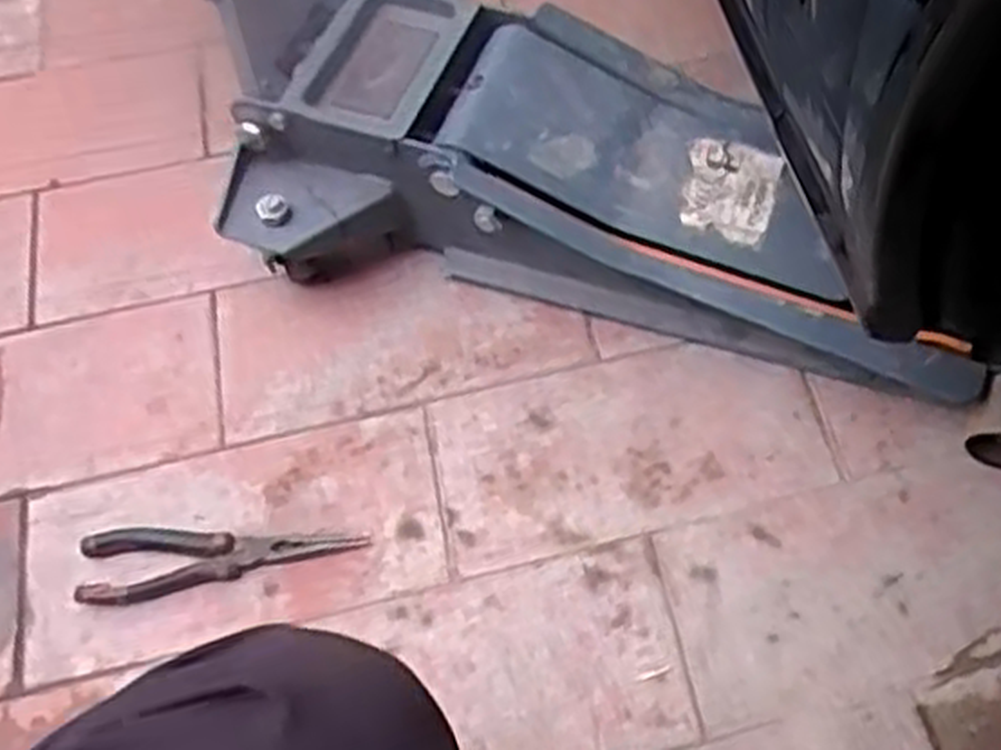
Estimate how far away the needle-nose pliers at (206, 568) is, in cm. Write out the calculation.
Opposite edges: (80, 541), (371, 541)
Physical size across the line of sight: about 21.0 cm
Apparent size = 371 - 80 = 291 px
Focal length: about 1090 px
Depth = focal length * physical size / apparent size = 1090 * 21.0 / 291 = 78.7 cm
